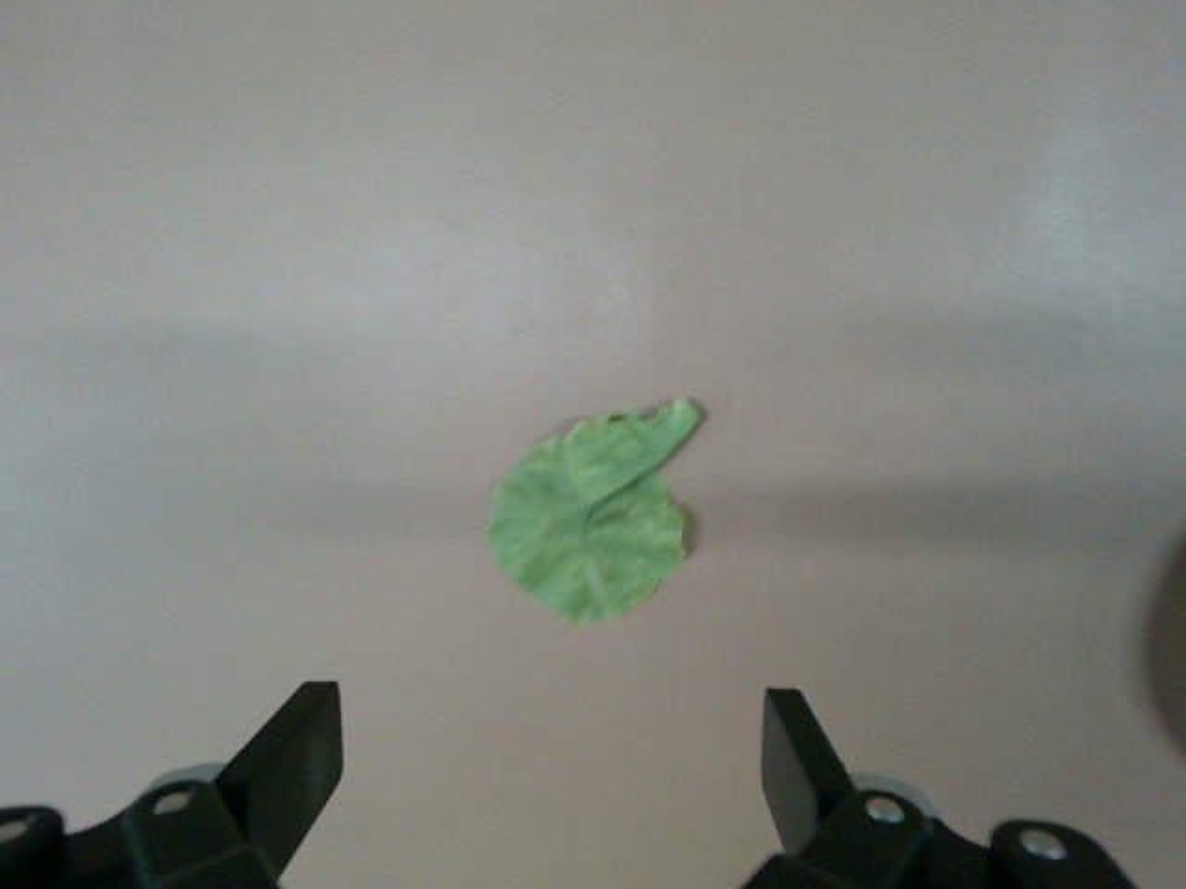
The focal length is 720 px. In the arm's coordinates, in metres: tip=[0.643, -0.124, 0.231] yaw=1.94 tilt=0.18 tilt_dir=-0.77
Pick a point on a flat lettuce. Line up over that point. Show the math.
Flat lettuce: pixel (592, 525)
Spot straight below the gripper: (651, 496)
Gap right in the image ≈ -0.033 m
Gap up in the image ≈ -0.017 m
Image right, in the arm's axes = (cos(yaw), sin(yaw)) = (cos(1.94), sin(1.94)) = (-0.361, 0.933)
Image up, in the arm's axes = (-sin(yaw), cos(yaw)) = (-0.933, -0.361)
Move = gap right × image right + gap up × image up = -0.033 × (-0.361, 0.933) + (-0.017) × (-0.933, -0.361) = (0.028, -0.025) m
Target = tip + move = (0.643, -0.124) + (0.028, -0.025) = (0.671, -0.149) m
Distance to move = √(0.028² + (-0.025)²) = 0.038 m
Already lined up (within 0.02 m)? 0.038 ≥ 0.02, so no
